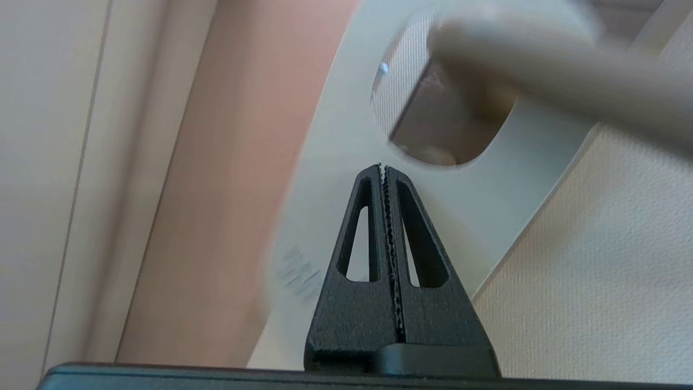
Checking: how far is the spot at <267, 205> from my camera right now? Tell me briefly. -> Estimated at 34.2 cm.
Assess if the spot at <159, 201> is at a larger distance from the camera than the spot at <235, 329>. -> Yep.
Say the depth of the spot at <212, 218>. Tell me briefly. -> Its depth is about 42.3 cm.
From the camera's viewpoint, is the spot at <157, 338> closer in than the spot at <277, 108>? -> Nope.
From the camera, how far is the spot at <250, 44>? Tell me briefly. -> 37.4 cm, roughly.
Estimate the distance that separates the spot at <250, 44> and the spot at <157, 338>. Tell me briefly. -> Around 45.9 cm.
